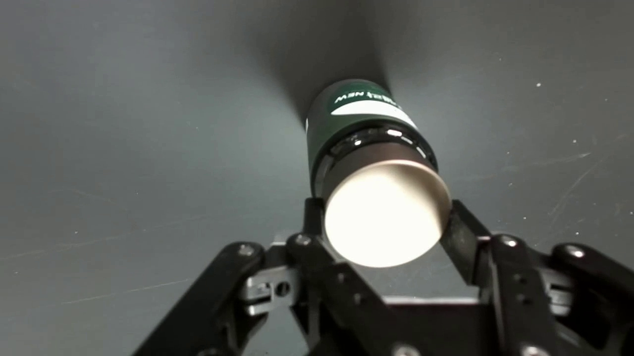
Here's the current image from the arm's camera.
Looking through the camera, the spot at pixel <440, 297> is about 35.5 centimetres away.
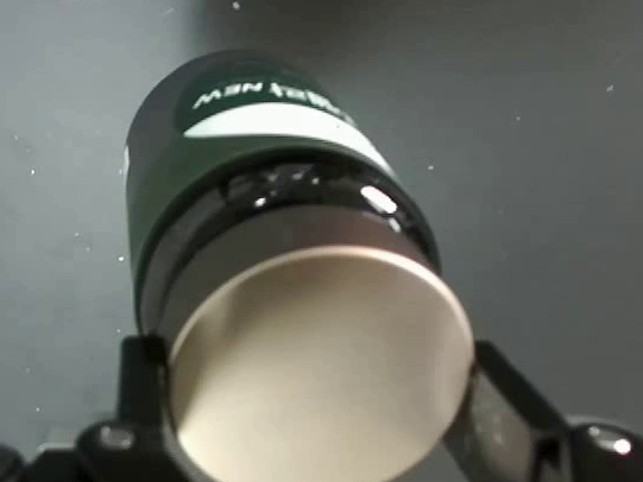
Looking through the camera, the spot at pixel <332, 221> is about 15.5 centimetres away.
